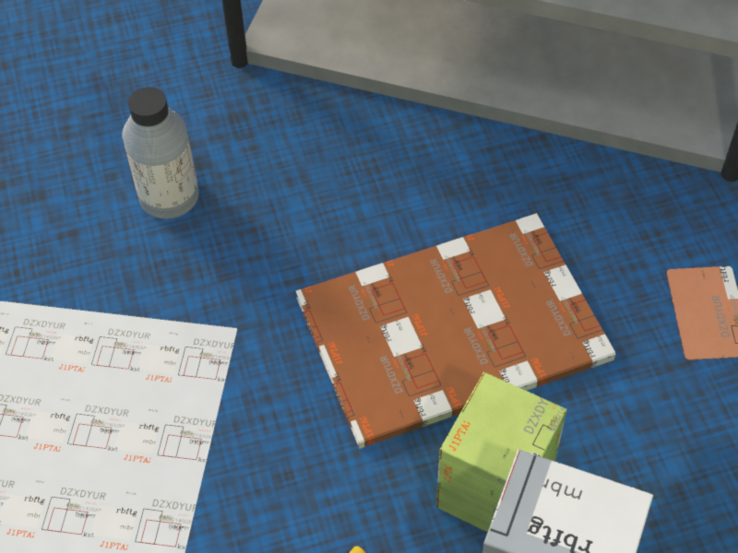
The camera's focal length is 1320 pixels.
Q: 2 centimetres of clearance, enough for the bottle?
A: no
Q: Compute the norm of the vector from the bottle at [160, 156] to the card at [706, 311]. Don't use digits.
A: forty-six centimetres
Q: Give the 3D distance separating the box at [493, 447] and the book at [450, 327]. Don't use digits.
A: seventeen centimetres
Q: Depth-wise, the bottle or the box at [493, 447]: which comes first?
A: the box
